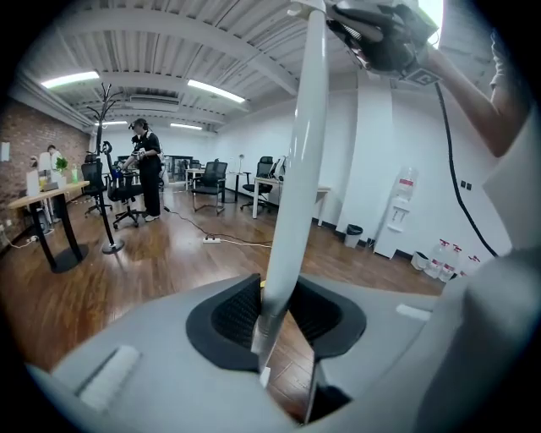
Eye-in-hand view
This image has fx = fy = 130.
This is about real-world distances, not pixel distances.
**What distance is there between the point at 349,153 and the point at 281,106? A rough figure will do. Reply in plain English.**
The estimated distance from the point at 281,106 to the point at 349,153 is 2.1m.

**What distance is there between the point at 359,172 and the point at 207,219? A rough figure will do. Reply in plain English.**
The estimated distance from the point at 207,219 to the point at 359,172 is 2.6m.

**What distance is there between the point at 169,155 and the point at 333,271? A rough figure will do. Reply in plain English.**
The estimated distance from the point at 333,271 to the point at 169,155 is 6.6m.

